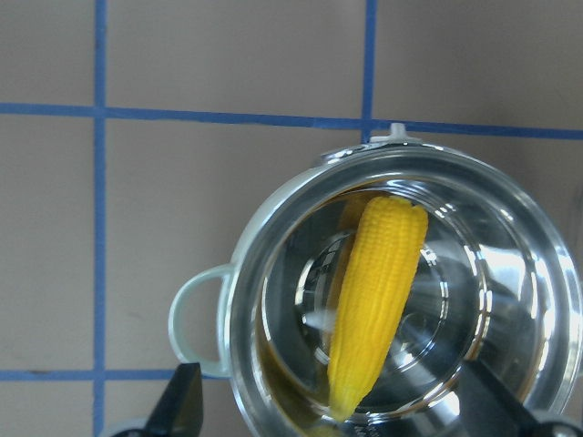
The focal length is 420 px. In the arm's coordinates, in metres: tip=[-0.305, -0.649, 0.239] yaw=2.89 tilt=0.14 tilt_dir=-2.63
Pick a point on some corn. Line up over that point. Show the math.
Corn: pixel (381, 268)
Spot straight below the gripper: (286, 287)
Offset right in the picture ≈ 0.066 m
Offset up in the picture ≈ 0.020 m
Picture right, in the arm's axes = (cos(yaw), sin(yaw)) = (cos(2.89), sin(2.89)) = (-0.969, 0.249)
Picture up, in the arm's axes = (-sin(yaw), cos(yaw)) = (-0.249, -0.969)
Move = offset right · picture right + offset up · picture up = 0.066 · (-0.969, 0.249) + 0.020 · (-0.249, -0.969) = (-0.069, -0.003) m
New position = tip + move = (-0.305, -0.649) + (-0.069, -0.003) = (-0.374, -0.652) m
Length of the move = √((-0.069)² + (-0.003)²) = 0.069 m
Lined up before the move (within 0.02 m)? 0.069 ≥ 0.02, so no
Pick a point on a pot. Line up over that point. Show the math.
Pot: pixel (495, 299)
Spot straight below the gripper: (286, 287)
Offset right in the picture ≈ 0.168 m
Offset up in the picture ≈ -0.011 m
Picture right, in the arm's axes = (cos(yaw), sin(yaw)) = (cos(2.89), sin(2.89)) = (-0.969, 0.249)
Picture up, in the arm's axes = (-sin(yaw), cos(yaw)) = (-0.249, -0.969)
Move = offset right · picture right + offset up · picture up = 0.168 · (-0.969, 0.249) + (-0.011) · (-0.249, -0.969) = (-0.160, 0.052) m
New position = tip + move = (-0.305, -0.649) + (-0.160, 0.052) = (-0.465, -0.597) m
Length of the move = √((-0.160)² + 0.052²) = 0.168 m
Lined up before the move (within 0.02 m)? 0.168 ≥ 0.02, so no
